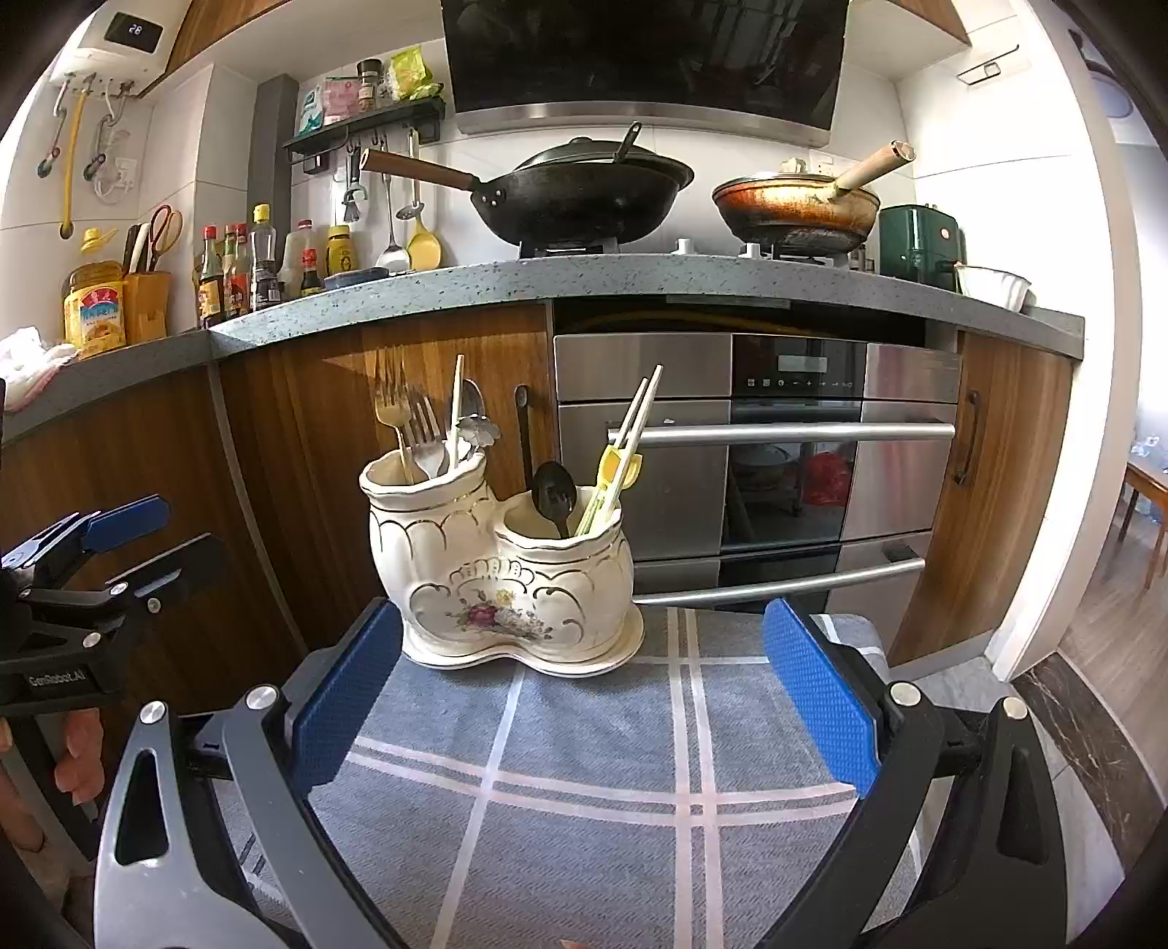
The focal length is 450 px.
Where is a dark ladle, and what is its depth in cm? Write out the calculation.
Location: (553, 489)
Edge pixels: (531, 496), (576, 502)
Size in the image = sqrt((576 - 531)^2 + (502 - 496)^2) = 45 px
Physical size: about 3.1 cm
Distance = focal length * physical size / size in the image = 450 * 3.1 / 45 = 31.0 cm
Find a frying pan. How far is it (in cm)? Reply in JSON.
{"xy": [796, 212], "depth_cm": 56.4}
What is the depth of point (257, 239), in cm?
60.9
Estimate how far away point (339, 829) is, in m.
0.170
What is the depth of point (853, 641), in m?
0.293
